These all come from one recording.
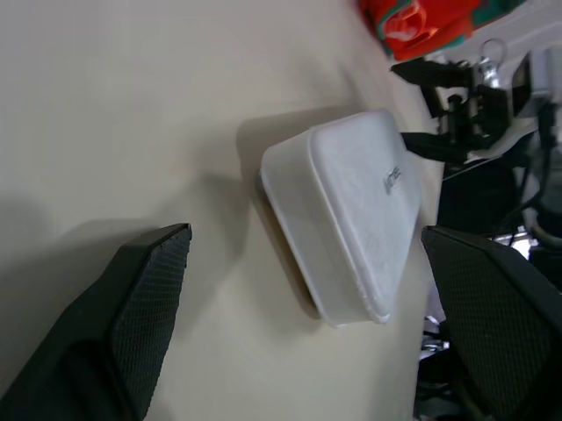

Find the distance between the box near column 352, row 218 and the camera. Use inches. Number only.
5.2
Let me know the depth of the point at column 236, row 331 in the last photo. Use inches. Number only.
4.6
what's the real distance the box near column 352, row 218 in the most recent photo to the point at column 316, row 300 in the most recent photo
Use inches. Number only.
1.5
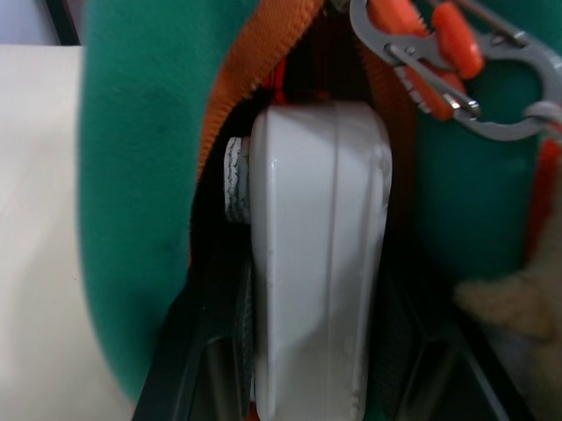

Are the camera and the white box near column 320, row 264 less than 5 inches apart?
yep
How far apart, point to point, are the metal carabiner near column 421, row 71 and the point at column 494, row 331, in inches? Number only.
1.9
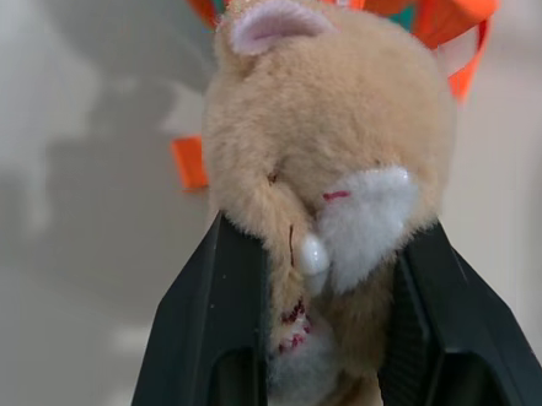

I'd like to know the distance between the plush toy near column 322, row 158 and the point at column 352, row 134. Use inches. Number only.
0.2
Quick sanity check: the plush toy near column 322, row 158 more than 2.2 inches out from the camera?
yep
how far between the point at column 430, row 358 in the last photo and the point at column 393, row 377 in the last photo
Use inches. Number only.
0.5
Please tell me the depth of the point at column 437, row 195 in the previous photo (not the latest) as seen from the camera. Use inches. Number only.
2.5
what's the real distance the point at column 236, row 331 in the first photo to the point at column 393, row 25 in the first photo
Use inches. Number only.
17.3
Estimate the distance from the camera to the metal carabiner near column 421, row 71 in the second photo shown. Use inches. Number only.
2.4
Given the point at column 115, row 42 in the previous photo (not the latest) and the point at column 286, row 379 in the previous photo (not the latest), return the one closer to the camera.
point at column 115, row 42 in the previous photo (not the latest)
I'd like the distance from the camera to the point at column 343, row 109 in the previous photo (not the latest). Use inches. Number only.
2.7
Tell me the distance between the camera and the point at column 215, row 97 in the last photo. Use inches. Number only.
3.1
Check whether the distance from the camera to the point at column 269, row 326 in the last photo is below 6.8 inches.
yep
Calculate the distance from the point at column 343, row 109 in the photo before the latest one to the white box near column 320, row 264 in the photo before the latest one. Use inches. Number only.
1.2
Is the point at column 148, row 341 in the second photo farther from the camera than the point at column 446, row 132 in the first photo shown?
nope
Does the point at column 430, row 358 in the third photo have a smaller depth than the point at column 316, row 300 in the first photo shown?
yep
